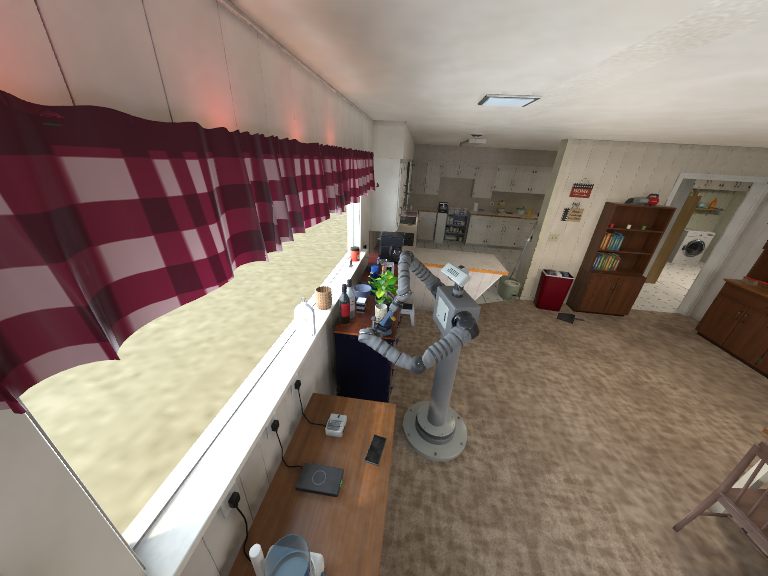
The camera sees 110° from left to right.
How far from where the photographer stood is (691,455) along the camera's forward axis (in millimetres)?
2226

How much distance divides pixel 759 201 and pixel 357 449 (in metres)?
6.004

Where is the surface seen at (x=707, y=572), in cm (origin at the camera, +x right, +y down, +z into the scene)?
(188.9, 166.1, 157.4)

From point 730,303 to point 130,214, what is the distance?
19.008 ft

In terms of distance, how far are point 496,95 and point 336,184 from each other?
1.043m

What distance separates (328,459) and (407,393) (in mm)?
1467

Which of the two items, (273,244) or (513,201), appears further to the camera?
(513,201)

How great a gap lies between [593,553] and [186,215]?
8.663 feet

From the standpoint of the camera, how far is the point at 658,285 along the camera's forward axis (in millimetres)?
5561

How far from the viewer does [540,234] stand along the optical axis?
4.171 m

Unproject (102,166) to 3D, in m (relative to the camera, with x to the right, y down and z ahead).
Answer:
(-0.421, -0.182, 0.403)

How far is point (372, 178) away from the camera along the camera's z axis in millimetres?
2644

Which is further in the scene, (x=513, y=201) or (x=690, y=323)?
(x=513, y=201)

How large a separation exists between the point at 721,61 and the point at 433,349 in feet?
5.030

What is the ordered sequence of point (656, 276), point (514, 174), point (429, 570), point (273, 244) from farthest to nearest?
point (514, 174) → point (656, 276) → point (429, 570) → point (273, 244)

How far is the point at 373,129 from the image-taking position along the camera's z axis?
2.911 meters

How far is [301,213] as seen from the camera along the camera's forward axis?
1.035 meters

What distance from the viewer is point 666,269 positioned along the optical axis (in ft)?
21.378

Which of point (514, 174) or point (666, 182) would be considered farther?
point (514, 174)

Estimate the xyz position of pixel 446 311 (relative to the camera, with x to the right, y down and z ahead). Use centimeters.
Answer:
(39.8, 15.0, 171.7)

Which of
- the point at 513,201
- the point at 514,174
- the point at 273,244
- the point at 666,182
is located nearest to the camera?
the point at 273,244

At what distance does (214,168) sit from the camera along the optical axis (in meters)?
0.629

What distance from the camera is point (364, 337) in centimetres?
151.2
